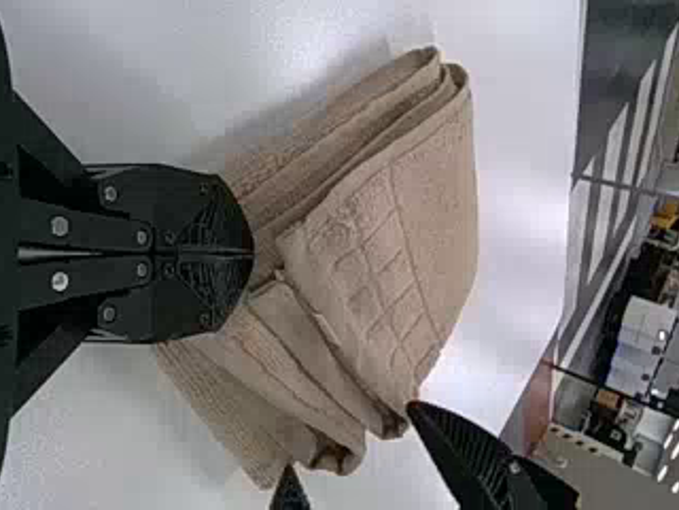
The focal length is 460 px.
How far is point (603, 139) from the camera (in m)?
4.021
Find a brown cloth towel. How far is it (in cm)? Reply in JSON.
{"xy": [355, 188], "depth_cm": 21.7}
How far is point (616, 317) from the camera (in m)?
7.811
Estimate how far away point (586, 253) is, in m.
4.888
